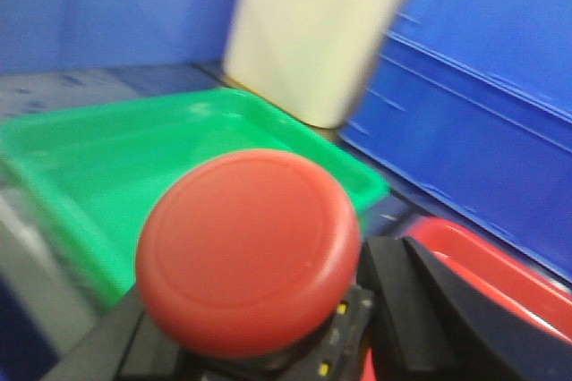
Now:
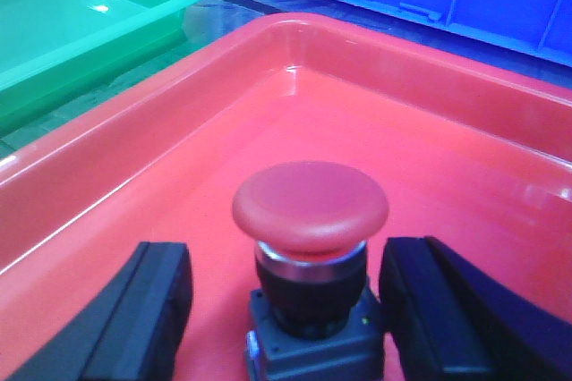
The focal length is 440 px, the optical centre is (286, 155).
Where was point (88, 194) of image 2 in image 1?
hidden
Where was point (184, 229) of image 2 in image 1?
hidden
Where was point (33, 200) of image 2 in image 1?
hidden
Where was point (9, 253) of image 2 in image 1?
hidden
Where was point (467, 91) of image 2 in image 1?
[556, 304]
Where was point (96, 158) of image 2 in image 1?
hidden
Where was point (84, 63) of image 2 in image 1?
hidden
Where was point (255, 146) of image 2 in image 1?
hidden
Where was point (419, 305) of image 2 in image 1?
on the gripper
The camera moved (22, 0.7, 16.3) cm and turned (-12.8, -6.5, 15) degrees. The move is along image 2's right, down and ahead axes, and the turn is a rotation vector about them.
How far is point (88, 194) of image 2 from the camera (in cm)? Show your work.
Match in image 1: hidden, so can't triangulate
Depth ≈ 19.9 cm
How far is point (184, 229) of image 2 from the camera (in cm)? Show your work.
Match in image 1: hidden, so can't triangulate
Depth ≈ 19.1 cm
